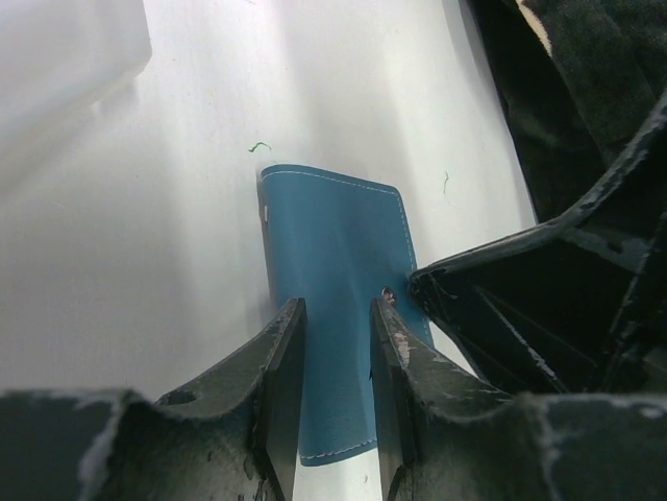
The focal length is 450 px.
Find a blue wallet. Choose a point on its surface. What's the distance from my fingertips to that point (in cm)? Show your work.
Where the fingertips would meet: at (337, 308), depth: about 14.9 cm
Blue wallet: at (341, 247), depth: about 17.4 cm
Ahead = object depth - fingertip depth = 17.4 - 14.9 = 2.5 cm
Right of the fingertips: about 0.1 cm
Down from the fingertips: about -2.0 cm
Straight-line distance = sqrt(ahead^2 + right^2 + down^2) = sqrt(2.5^2 + 0.1^2 + (-2.0)^2) = 3.2 cm
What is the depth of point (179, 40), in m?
0.16
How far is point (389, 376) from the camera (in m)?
0.09
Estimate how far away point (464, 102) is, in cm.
31.9
